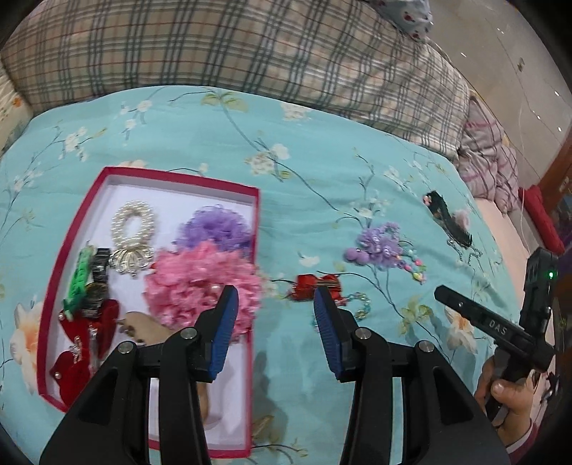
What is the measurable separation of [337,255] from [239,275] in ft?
0.490

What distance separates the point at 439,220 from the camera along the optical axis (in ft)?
1.164

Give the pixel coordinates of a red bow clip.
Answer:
[315, 286]

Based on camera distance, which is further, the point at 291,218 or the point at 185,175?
the point at 291,218

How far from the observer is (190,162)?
27.0 centimetres

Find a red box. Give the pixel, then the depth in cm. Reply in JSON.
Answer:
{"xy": [89, 200], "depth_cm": 18.9}

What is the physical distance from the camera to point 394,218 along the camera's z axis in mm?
321

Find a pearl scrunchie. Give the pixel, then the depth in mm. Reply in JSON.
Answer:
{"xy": [133, 222], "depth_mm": 215}

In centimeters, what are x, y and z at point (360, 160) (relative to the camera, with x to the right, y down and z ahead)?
(15.3, -13.4, 36.3)

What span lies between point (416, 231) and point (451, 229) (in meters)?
0.126

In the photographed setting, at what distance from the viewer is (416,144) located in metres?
0.521

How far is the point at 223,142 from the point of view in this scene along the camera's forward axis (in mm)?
296

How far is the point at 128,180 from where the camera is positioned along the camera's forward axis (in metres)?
0.230

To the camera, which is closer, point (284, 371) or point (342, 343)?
point (342, 343)

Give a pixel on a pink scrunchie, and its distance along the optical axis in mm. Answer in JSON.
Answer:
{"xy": [200, 286], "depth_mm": 157}

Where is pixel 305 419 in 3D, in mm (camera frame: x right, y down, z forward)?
(29, 178, 155)

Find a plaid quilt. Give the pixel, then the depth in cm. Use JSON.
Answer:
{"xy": [250, 49], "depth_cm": 27.9}

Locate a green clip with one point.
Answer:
(79, 279)

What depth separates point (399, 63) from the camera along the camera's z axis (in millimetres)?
354

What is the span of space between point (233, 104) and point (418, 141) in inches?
21.34

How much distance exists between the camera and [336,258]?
273 millimetres

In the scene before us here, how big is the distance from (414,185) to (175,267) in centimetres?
43.7

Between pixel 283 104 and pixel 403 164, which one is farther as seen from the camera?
pixel 403 164
